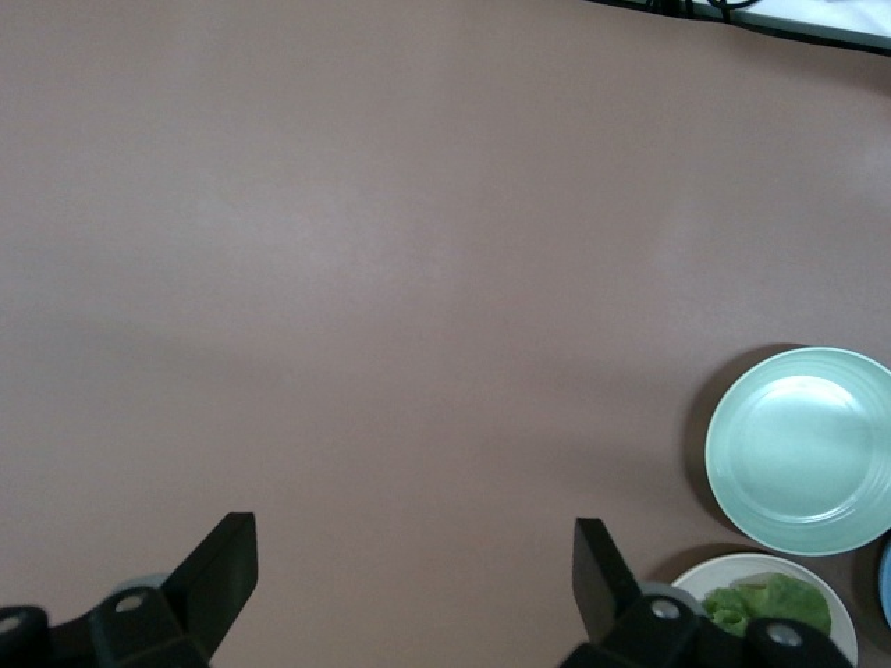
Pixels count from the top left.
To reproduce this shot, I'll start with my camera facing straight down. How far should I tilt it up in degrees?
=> 5°.
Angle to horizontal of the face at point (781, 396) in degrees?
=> 3°.
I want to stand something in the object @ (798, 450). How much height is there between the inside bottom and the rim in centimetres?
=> 1.4 centimeters.
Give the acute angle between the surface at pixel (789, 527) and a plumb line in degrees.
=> 70°.
